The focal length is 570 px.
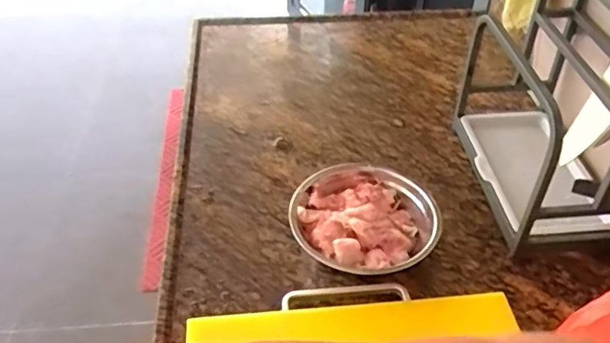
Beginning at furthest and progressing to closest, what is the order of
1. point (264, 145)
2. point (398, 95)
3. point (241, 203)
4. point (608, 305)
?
1. point (398, 95)
2. point (264, 145)
3. point (241, 203)
4. point (608, 305)

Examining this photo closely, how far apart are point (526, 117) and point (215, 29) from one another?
0.938 meters

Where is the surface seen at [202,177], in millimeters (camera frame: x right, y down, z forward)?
(-155, 9, 858)

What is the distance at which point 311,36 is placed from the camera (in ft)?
4.852

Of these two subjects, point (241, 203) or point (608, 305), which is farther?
point (241, 203)

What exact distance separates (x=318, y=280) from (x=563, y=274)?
0.993 ft

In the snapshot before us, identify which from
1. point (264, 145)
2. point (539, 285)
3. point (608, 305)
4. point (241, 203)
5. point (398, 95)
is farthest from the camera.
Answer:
point (398, 95)

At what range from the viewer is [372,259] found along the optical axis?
0.668 meters

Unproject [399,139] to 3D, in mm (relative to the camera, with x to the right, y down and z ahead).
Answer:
(162, -54, 963)

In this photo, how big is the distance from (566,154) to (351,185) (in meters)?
0.279

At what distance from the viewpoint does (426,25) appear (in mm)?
1439

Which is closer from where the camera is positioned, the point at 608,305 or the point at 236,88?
the point at 608,305

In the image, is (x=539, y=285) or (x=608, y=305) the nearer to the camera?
(x=608, y=305)

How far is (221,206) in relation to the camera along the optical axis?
2.614 feet

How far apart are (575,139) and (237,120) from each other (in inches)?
22.51

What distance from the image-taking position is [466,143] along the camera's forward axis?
0.898 meters

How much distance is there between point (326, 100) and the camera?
1.134m

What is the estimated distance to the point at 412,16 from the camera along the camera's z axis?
150.7 cm

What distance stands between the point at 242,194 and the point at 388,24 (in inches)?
33.04

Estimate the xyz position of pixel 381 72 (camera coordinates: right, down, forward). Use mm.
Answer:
(164, -215, 1218)

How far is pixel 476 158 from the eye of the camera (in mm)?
823

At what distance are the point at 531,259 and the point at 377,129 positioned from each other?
371 mm

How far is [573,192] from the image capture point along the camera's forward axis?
75.5 cm
